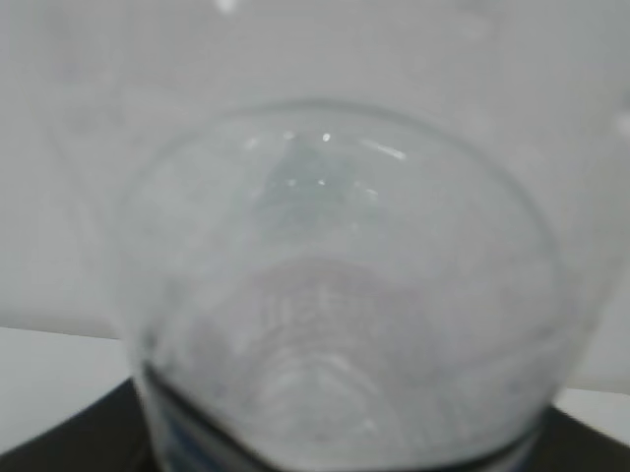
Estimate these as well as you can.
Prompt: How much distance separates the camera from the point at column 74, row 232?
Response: 36.5 centimetres

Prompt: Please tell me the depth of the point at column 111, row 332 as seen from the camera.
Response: 40.8 centimetres

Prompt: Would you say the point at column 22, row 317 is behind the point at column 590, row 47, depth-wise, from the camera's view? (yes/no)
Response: yes

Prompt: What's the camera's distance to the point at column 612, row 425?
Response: 34.3 centimetres

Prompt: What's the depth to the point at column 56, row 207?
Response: 35.6 centimetres

